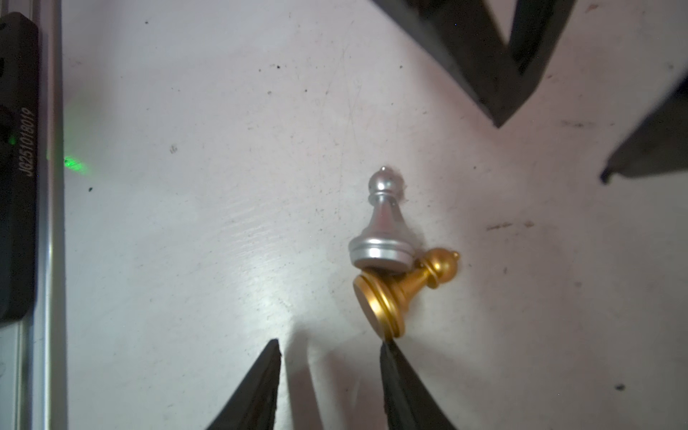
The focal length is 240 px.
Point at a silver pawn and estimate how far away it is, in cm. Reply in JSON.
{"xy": [383, 248], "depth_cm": 9.1}
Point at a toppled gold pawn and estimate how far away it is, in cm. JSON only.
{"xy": [385, 293], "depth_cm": 8.7}
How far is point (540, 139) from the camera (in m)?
0.106
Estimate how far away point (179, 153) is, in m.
0.134
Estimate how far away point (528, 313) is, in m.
0.093
